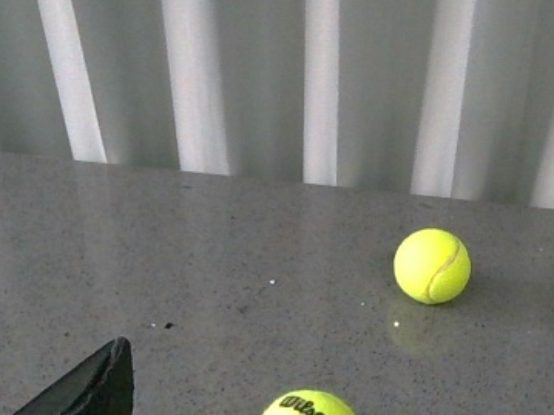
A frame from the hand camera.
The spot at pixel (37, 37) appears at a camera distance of 0.75m.
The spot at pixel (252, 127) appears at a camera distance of 0.74m.
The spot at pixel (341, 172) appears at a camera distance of 0.73m.
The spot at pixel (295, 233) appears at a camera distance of 0.65m.
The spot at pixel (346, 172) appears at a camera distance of 0.73m.
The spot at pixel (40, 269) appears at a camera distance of 0.59m.
